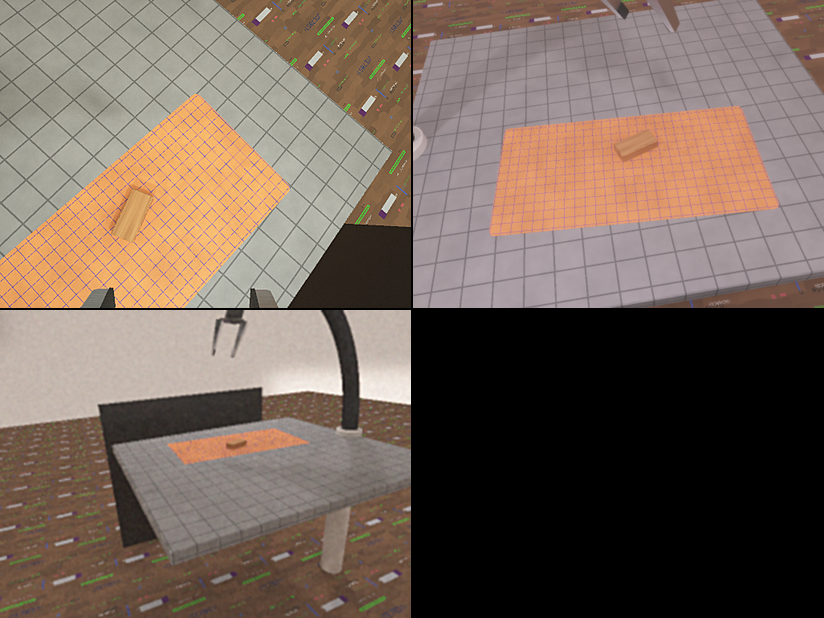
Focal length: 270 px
### Camera distance of point (51, 206) in inches?
about 16.1 inches

### How far is it from point (158, 236) over to the block at (132, 216) in inches?
about 2.1 inches

### For this image, determine the depth of the block at (132, 216). Measure in inches.
about 15.9 inches

### I need the actual distance from point (51, 206) to point (211, 208), not the on-screen one. Measure in inches.
about 9.7 inches

### What's the range from the camera to point (211, 208) in inches?
about 17.3 inches

### which one is more distant point (364, 98) or point (158, 236)
point (364, 98)

